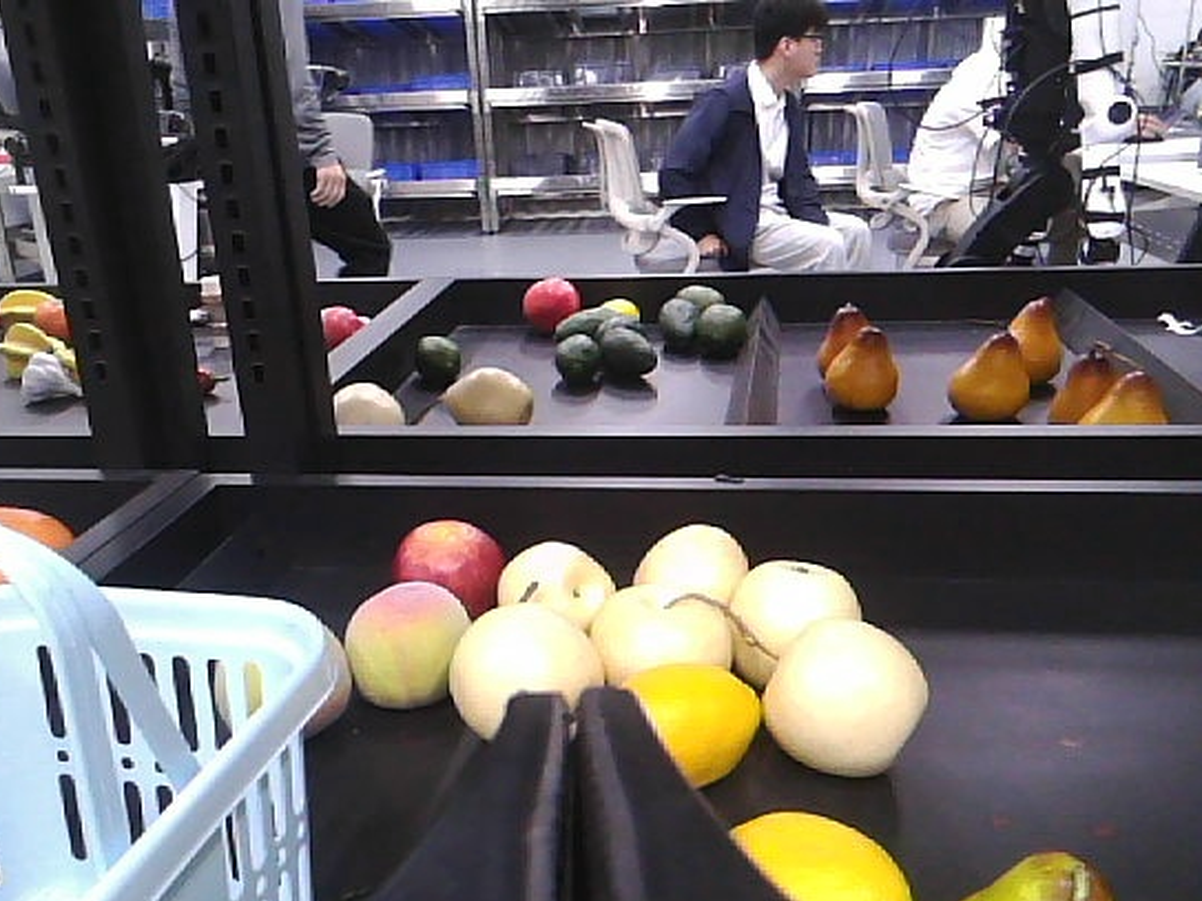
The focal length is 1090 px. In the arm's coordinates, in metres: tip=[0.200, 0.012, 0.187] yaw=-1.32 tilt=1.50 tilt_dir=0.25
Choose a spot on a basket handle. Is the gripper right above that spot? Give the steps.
Basket handle: pixel (85, 625)
Where the gripper would land: below the image
Offset right in the image ≈ -0.128 m
Offset up in the image ≈ 0.160 m
Image right, in the arm's axes = (cos(yaw), sin(yaw)) = (cos(-1.32), sin(-1.32)) = (0.248, -0.969)
Image up, in the arm's axes = (-sin(yaw), cos(yaw)) = (0.969, 0.248)
Move = offset right * image right + offset up * image up = -0.128 * (0.248, -0.969) + 0.160 * (0.969, 0.248) = (0.123, 0.164) m
New position = tip + move = (0.200, 0.012) + (0.123, 0.164) = (0.323, 0.176) m
Length of the move = sqrt(0.123^2 + 0.164^2) = 0.205 m
Lined up (within 0.02 m)? 0.205 >= 0.02, so no
